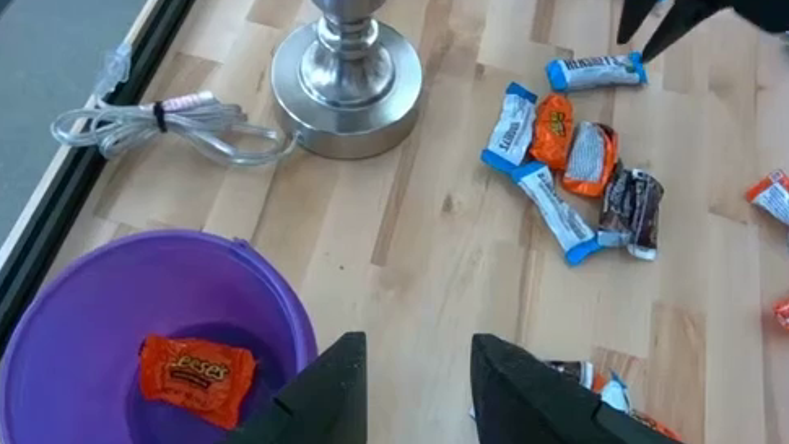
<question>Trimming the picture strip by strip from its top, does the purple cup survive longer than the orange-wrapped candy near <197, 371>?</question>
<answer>No.</answer>
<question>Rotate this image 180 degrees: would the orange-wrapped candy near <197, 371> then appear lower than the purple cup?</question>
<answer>No.</answer>
